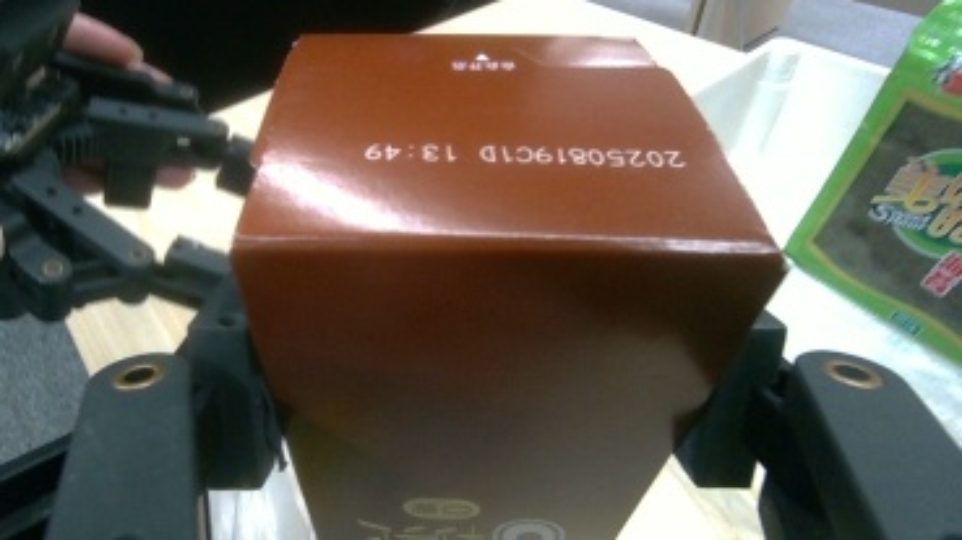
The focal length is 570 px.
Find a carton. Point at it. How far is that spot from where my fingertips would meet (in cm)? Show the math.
Where the fingertips would meet: pixel (454, 261), depth: about 11.2 cm
Carton: pixel (496, 277), depth: about 5.9 cm
Ahead = object depth - fingertip depth = 5.9 - 11.2 = -5.3 cm
Right of the fingertips: about 0.0 cm
Down from the fingertips: about -0.1 cm
Distance = sqrt(ahead^2 + right^2 + down^2) = sqrt((-5.3)^2 + 0.0^2 + (-0.1)^2) = 5.3 cm
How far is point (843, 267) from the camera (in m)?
0.301
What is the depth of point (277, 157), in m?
0.066
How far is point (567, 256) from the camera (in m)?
0.057
